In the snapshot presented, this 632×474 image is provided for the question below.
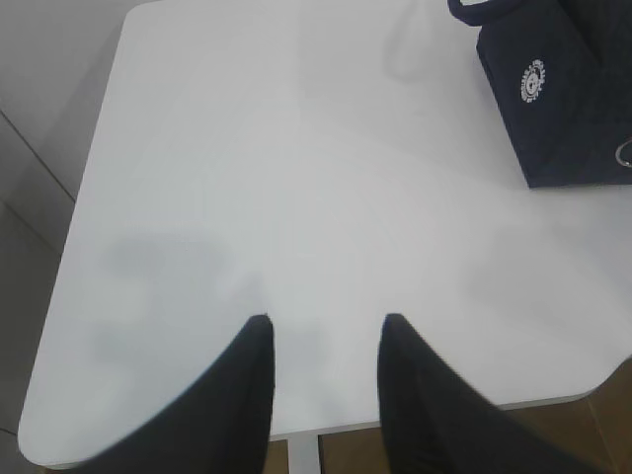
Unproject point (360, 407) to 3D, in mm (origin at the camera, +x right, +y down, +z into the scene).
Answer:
(31, 128, 336)

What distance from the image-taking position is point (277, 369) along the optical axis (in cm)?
35.8

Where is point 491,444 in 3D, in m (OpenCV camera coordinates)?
(0.024, 0.031, 0.068)

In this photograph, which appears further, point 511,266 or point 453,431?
point 511,266

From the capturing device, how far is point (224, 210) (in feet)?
1.50

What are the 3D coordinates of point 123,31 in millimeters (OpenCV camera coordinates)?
(-261, -259, 668)

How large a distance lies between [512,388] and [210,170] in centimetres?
33.1

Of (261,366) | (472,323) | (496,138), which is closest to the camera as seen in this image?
(261,366)

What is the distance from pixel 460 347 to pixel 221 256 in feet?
0.69

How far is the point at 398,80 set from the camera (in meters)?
0.54

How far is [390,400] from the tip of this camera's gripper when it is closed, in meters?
0.02

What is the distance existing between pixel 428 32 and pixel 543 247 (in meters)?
0.32

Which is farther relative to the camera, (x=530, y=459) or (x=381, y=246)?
(x=381, y=246)

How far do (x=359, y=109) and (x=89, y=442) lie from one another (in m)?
0.39

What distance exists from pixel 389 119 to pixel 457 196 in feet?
0.39

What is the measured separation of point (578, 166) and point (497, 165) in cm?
7.2

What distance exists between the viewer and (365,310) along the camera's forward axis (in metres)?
0.38

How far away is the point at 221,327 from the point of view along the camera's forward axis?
1.266ft

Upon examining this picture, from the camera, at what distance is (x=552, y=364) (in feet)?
1.11

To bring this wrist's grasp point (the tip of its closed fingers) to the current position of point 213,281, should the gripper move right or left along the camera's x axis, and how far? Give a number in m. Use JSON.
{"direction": "left", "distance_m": 0.089}

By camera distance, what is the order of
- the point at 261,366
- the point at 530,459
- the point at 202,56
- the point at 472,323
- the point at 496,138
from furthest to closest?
the point at 202,56, the point at 496,138, the point at 472,323, the point at 261,366, the point at 530,459

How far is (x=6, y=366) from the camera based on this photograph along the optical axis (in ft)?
2.42

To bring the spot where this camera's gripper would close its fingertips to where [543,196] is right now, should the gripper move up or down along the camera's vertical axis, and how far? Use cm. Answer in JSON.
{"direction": "up", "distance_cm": 5.7}

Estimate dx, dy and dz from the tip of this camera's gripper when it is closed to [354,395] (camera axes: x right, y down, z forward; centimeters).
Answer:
(2.4, 8.7, 22.2)

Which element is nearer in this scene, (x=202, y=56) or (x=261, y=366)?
(x=261, y=366)

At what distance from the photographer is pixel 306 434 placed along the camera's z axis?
0.33 meters

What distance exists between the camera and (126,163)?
510 mm
